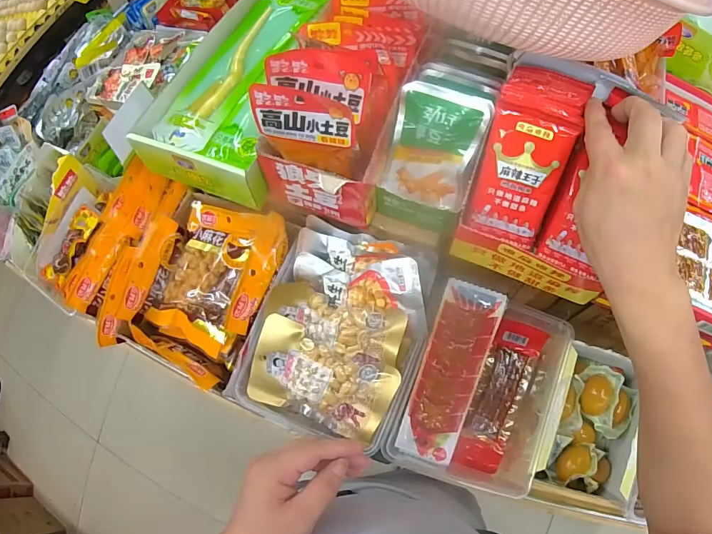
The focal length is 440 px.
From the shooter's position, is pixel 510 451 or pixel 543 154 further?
pixel 510 451

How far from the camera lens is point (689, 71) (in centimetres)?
36.5

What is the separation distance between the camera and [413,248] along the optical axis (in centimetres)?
41.4

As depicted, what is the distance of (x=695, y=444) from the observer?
21.1 cm

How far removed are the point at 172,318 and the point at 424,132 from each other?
1.097 feet

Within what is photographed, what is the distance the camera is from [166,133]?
0.401m

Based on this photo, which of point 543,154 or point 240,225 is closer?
point 543,154

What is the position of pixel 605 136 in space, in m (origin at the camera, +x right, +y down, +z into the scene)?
(0.164, -0.093, 0.255)

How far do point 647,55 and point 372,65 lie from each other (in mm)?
282

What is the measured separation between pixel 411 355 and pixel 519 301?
15.1cm

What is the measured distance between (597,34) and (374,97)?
0.181m

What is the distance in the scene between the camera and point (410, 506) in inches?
15.38

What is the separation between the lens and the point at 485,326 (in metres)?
0.407

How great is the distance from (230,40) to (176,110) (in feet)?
0.347

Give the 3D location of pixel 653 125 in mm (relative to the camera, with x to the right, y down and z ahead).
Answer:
(189, -100, 230)

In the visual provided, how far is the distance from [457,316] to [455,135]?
0.178 meters

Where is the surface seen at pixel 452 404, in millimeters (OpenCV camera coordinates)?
(95, 139, 419)

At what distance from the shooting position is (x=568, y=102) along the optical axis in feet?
0.944

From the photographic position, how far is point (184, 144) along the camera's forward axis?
1.282 ft

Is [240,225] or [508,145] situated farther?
[240,225]

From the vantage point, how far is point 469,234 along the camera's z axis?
348 mm
